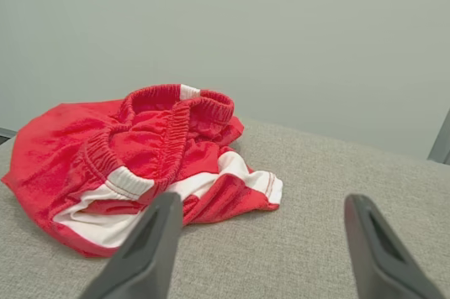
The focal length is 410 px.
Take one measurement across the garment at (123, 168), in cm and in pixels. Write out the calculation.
Real size ≈ 17.6 cm
Opposite edges: (17, 199), (237, 137)
Size in pixels = √((237 − 17)² + (199 − 137)²) = 229 px
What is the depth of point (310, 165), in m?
0.389
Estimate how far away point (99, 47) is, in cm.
76.8
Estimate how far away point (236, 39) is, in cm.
71.7
